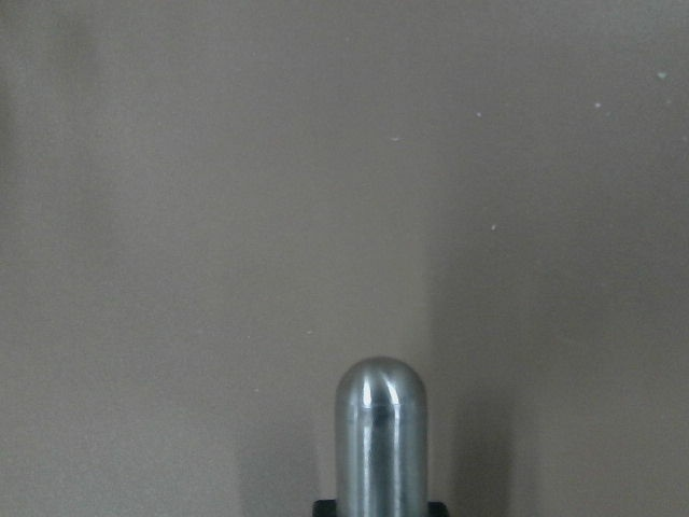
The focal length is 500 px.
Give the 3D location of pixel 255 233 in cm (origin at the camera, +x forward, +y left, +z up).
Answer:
(19.4, 3.5, 1.1)

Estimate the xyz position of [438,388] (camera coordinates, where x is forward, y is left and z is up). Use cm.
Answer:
(18.6, -3.5, -4.7)

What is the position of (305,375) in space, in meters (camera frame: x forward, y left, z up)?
(0.192, 0.015, -0.044)

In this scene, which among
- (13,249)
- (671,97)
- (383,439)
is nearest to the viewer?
(383,439)

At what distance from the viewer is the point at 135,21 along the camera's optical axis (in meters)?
0.198

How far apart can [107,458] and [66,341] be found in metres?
0.049

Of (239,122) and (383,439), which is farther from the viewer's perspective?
(239,122)

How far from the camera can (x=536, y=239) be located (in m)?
0.185

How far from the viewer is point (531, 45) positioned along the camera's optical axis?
186 mm

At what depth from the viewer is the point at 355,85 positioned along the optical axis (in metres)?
0.191

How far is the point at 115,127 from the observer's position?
199 millimetres

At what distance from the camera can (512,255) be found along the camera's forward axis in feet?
0.609

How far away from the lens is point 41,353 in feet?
0.659

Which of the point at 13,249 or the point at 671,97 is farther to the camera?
the point at 13,249

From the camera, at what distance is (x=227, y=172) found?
7.68 inches

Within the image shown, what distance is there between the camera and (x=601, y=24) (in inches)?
7.24

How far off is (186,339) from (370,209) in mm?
88

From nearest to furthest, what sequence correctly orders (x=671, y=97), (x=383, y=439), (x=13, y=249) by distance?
(x=383, y=439), (x=671, y=97), (x=13, y=249)

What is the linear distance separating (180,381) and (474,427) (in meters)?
0.113

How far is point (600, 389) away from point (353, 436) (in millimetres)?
94

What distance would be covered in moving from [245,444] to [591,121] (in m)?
0.178

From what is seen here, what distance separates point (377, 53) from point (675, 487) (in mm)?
195
